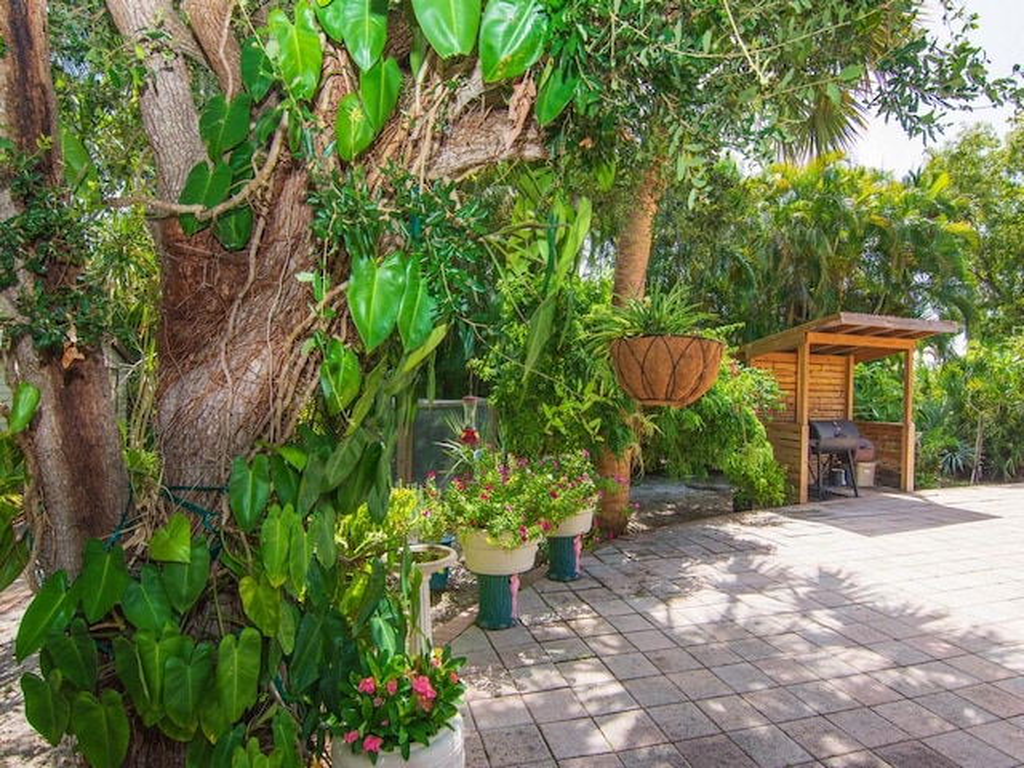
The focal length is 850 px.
Query: How long is the white flower pot seen at [495, 556] please? Report lengths in m. Number only.
Result: 0.38
